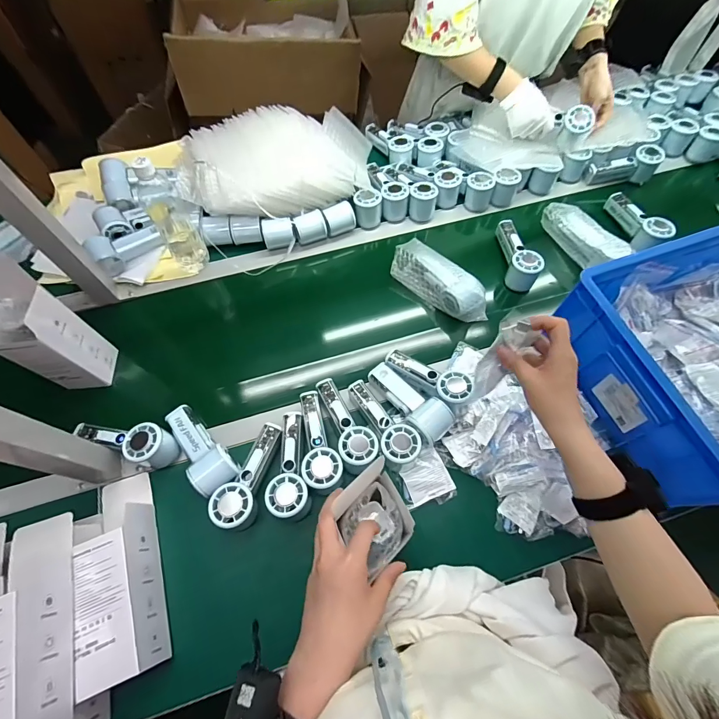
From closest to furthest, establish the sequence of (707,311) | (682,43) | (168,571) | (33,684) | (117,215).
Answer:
1. (33,684)
2. (168,571)
3. (707,311)
4. (117,215)
5. (682,43)

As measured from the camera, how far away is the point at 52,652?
398 millimetres

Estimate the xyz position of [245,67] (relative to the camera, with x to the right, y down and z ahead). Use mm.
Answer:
(-330, -841, 1075)

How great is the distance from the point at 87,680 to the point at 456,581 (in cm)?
42.4

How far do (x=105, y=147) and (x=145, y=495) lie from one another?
1.495 metres

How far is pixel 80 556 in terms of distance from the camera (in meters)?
0.469

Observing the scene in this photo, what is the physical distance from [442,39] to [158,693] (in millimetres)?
1110

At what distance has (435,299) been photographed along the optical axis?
706 mm

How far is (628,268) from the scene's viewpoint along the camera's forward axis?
57.0 cm

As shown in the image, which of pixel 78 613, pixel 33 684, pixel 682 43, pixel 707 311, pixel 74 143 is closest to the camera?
pixel 33 684

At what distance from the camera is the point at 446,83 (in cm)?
85.4

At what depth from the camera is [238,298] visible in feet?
2.846

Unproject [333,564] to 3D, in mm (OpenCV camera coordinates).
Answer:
(-22, 177, 321)

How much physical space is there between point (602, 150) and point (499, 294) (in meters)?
0.403

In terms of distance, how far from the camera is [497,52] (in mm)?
758

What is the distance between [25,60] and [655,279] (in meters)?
2.619

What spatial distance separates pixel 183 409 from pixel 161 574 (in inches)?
9.10

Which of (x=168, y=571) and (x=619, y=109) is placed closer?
(x=168, y=571)

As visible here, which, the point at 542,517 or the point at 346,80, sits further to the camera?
the point at 346,80

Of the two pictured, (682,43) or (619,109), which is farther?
(682,43)

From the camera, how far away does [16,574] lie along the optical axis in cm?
44.7

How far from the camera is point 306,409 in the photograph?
588 millimetres

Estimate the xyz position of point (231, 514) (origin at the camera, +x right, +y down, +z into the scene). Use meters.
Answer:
(-0.172, 0.208, 0.500)
